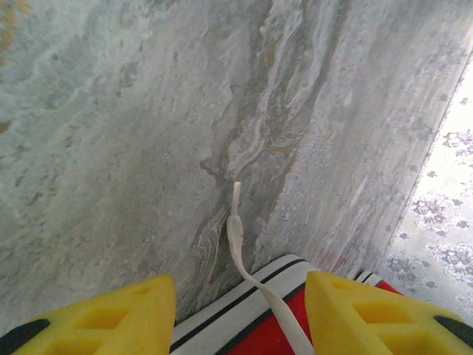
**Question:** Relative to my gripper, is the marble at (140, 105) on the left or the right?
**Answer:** left

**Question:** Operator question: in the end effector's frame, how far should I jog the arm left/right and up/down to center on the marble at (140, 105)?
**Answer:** left: 3.0 cm and up: 5.5 cm

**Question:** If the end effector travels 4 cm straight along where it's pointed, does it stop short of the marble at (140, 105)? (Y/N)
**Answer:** N

